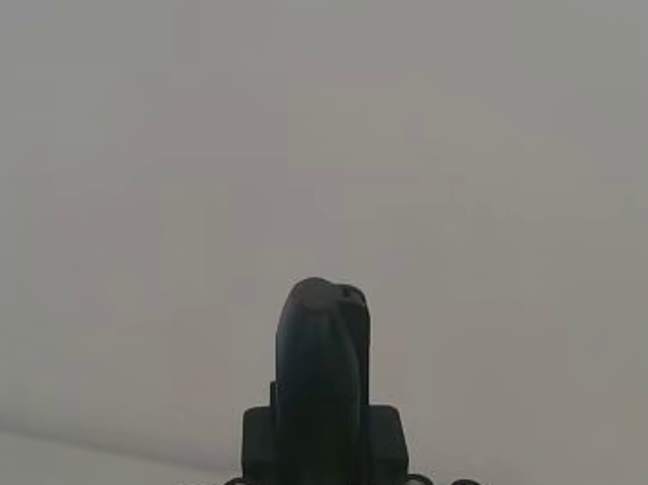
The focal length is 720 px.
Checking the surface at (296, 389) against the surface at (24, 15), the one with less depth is the surface at (296, 389).
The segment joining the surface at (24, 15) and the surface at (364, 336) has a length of 50.2 cm.
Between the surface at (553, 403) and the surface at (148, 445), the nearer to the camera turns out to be the surface at (553, 403).
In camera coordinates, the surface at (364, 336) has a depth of 15.9 cm.
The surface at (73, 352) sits 62.1 cm from the camera.
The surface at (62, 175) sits 57.9 cm from the camera.
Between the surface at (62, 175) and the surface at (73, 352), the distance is 15.8 cm.
